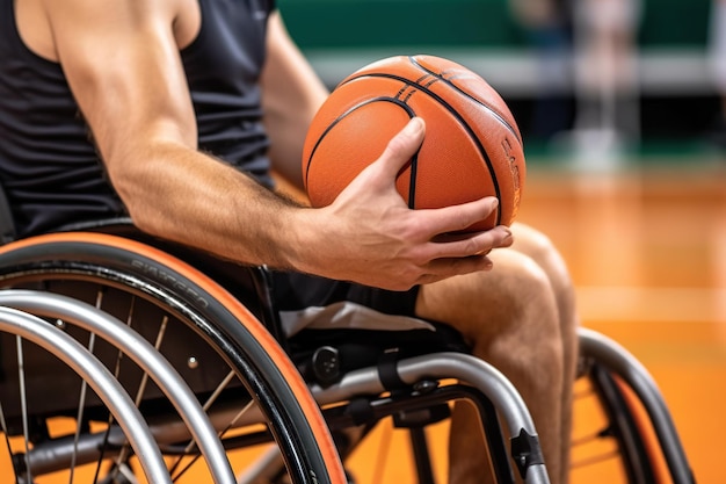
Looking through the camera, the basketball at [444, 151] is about 1.91 m away.
